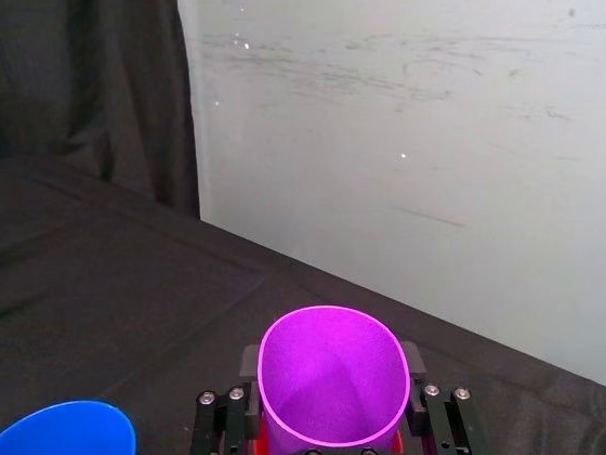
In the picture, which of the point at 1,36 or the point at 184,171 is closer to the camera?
the point at 1,36

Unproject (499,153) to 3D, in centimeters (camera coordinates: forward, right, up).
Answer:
(57.4, 26.5, 10.0)

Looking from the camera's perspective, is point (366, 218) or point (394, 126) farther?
point (366, 218)

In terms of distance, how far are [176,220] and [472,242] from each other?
1.405 ft

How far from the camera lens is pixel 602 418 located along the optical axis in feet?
0.951

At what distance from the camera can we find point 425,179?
0.649 m

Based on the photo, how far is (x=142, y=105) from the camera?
823 millimetres

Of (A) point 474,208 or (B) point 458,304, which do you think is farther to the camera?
(B) point 458,304

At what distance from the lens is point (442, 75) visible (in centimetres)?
58.3

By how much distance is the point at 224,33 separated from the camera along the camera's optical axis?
772 mm

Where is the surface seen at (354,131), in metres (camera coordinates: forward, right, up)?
(0.692, 0.083, 0.155)

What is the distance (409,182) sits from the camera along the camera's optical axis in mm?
667

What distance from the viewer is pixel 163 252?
0.469m

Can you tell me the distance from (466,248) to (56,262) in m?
0.549

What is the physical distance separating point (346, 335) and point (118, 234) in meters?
0.402

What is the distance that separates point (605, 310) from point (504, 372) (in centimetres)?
34.5

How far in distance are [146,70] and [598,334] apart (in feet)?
2.813

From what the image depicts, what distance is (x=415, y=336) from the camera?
0.361 m

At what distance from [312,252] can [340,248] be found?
7.1cm

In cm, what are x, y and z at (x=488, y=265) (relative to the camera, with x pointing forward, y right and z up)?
(64.0, 27.9, -5.8)

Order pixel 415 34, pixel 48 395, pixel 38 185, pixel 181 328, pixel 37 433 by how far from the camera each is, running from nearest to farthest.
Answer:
pixel 37 433 < pixel 48 395 < pixel 181 328 < pixel 415 34 < pixel 38 185

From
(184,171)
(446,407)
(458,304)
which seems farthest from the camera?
(184,171)

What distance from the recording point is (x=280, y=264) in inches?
17.86
